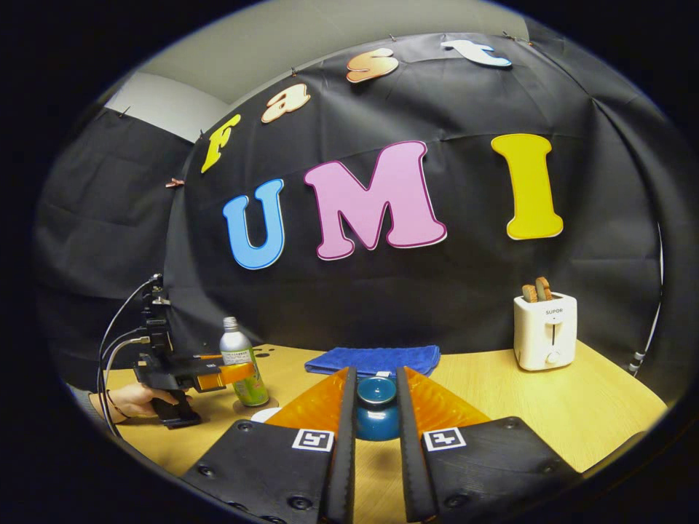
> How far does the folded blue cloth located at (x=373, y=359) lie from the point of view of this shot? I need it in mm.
Its depth is about 627 mm.
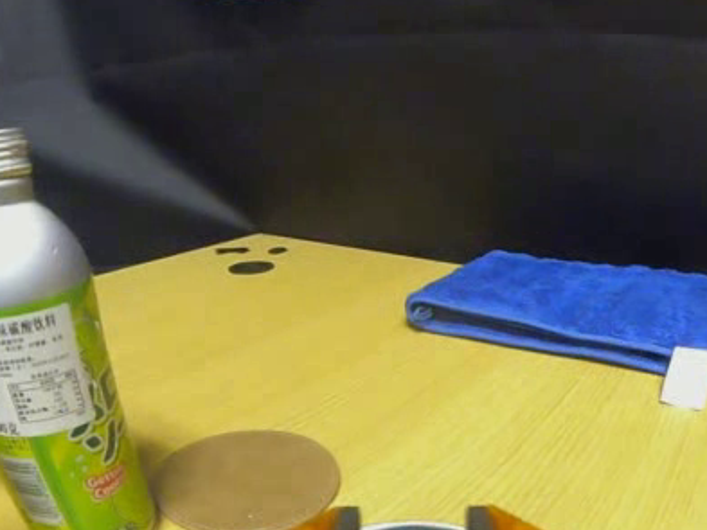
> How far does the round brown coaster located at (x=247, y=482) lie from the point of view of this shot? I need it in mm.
Its depth is about 294 mm.
